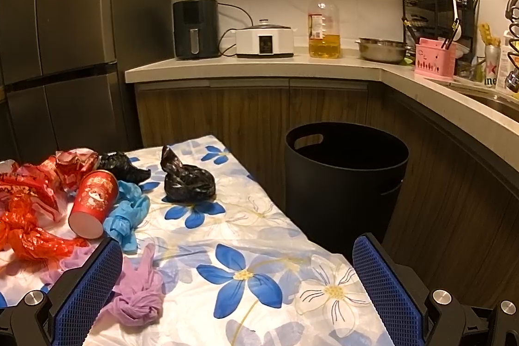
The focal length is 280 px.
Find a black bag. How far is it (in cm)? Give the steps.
Position in the image: (187, 182)
Opposite edges: (165, 176), (205, 170)
Size in pixels = √((205 − 165)² + (176 − 170)²) = 40 px
True size ≈ 6.6 cm
Depth = focal length × true size / size in pixels = 280 × 6.6 / 40 = 46.2 cm
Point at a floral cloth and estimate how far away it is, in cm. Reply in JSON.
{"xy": [269, 334], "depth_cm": 23.4}
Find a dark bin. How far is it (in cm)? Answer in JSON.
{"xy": [344, 182], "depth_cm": 37.7}
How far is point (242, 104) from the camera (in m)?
1.031
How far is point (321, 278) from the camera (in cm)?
29.6
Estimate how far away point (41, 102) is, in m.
1.007
